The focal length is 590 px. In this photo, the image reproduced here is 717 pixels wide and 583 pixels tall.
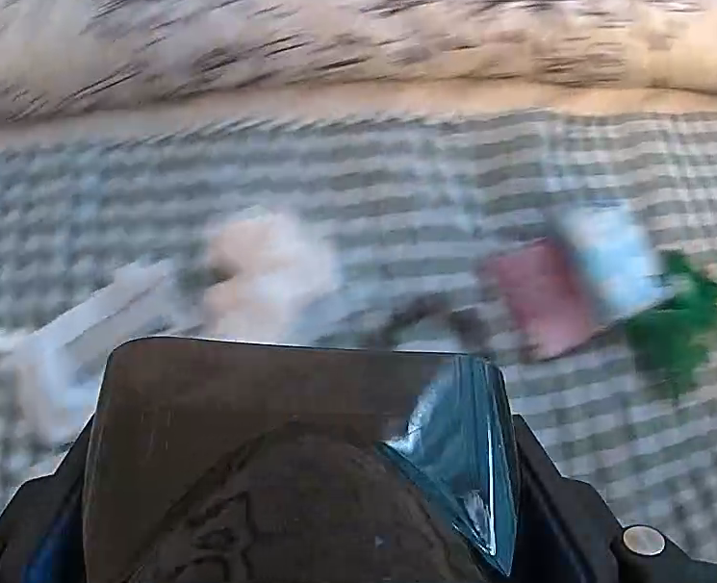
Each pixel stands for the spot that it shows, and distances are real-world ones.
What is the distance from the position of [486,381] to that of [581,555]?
33 mm

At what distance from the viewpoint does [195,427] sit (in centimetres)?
8.2

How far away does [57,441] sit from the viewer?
0.285 meters

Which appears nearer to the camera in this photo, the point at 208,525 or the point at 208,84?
the point at 208,525

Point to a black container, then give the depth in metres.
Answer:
(301, 477), 0.077 metres

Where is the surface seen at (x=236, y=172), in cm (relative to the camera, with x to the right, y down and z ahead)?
(-7.6, -7.4, 35.9)

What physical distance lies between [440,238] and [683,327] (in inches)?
6.54

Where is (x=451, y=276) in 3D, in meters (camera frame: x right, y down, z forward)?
(0.055, -0.009, 0.349)

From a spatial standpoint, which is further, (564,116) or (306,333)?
(564,116)

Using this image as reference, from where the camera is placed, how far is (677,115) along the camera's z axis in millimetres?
410

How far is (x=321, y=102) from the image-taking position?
383 mm

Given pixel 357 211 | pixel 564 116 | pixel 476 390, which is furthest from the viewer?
pixel 564 116

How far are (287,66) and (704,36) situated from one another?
32.6cm

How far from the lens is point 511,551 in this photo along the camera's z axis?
81 millimetres

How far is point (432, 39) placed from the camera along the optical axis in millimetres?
364

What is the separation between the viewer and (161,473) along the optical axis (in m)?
0.078

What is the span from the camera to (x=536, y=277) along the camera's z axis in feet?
1.154
